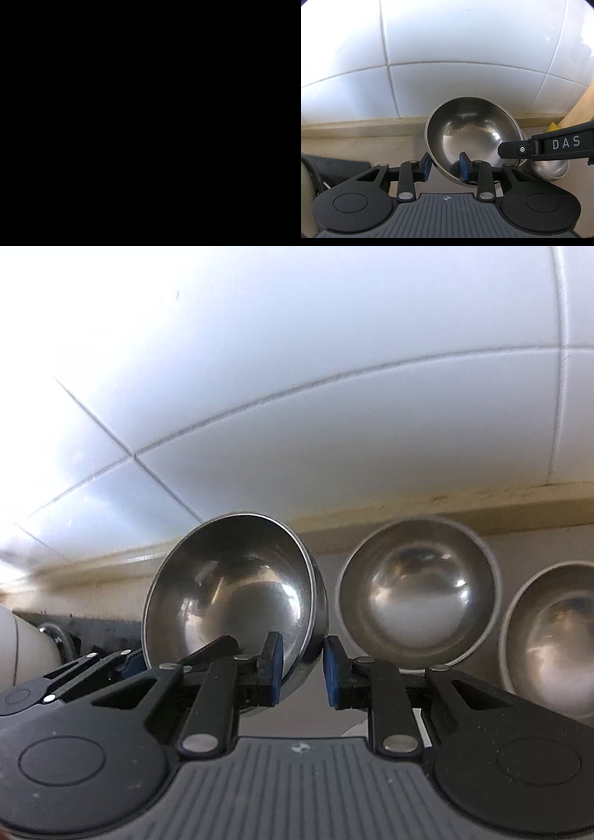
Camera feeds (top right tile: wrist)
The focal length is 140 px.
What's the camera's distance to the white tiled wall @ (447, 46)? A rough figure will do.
around 18 centimetres
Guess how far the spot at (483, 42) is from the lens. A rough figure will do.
around 18 centimetres
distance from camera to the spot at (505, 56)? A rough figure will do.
around 20 centimetres
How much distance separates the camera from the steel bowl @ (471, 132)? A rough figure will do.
around 17 centimetres
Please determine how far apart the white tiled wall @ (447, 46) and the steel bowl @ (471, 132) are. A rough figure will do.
around 13 centimetres
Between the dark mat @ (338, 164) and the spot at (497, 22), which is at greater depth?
the dark mat @ (338, 164)
